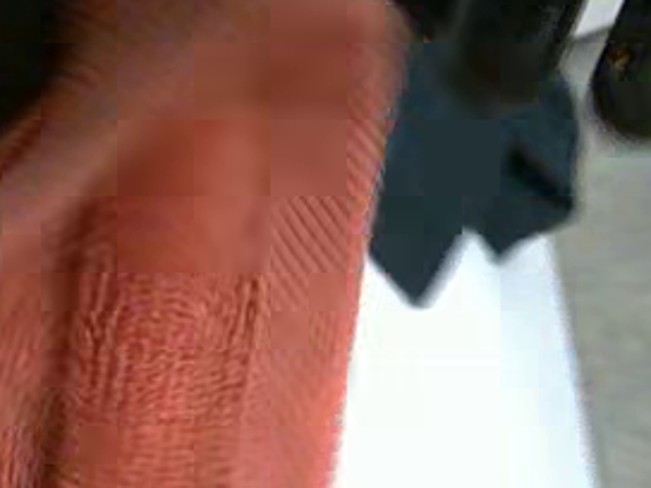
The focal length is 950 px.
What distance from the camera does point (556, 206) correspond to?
565 millimetres

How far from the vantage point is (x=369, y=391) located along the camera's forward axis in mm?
347

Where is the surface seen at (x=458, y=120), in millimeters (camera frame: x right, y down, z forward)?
(58, -54, 408)

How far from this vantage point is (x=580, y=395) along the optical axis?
2.226 ft

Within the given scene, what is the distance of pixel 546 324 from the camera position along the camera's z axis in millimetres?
651

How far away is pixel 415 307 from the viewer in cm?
41.0

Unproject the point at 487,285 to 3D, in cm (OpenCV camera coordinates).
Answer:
(9.1, 2.3, 53.7)

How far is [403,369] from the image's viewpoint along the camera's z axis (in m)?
0.38

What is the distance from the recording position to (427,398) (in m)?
0.39

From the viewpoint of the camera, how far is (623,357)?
0.68m

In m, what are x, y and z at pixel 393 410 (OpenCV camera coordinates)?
(0.026, 0.061, 0.360)

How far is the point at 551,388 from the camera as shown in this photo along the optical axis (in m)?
0.61
